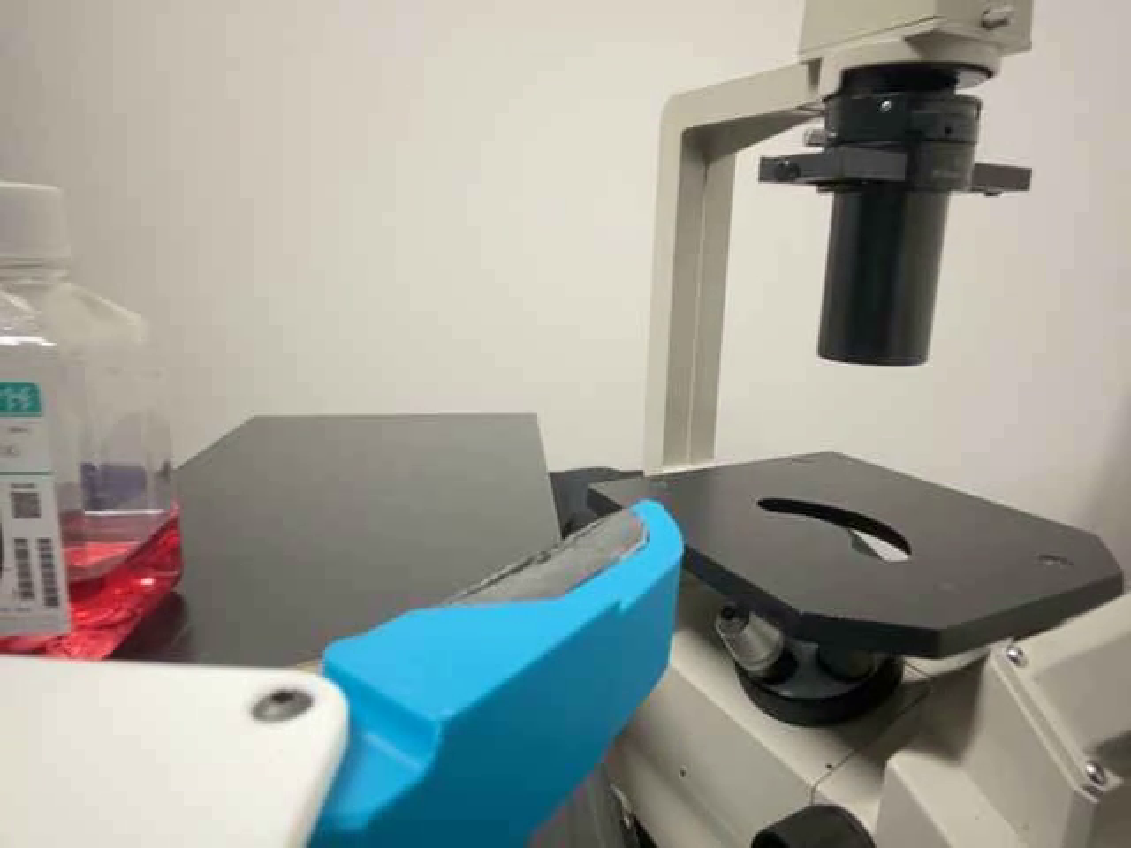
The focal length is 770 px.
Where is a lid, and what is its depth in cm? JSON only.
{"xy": [32, 219], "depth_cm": 26.4}
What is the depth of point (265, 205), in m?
1.051
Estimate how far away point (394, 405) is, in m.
1.126
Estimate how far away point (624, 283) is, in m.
1.109
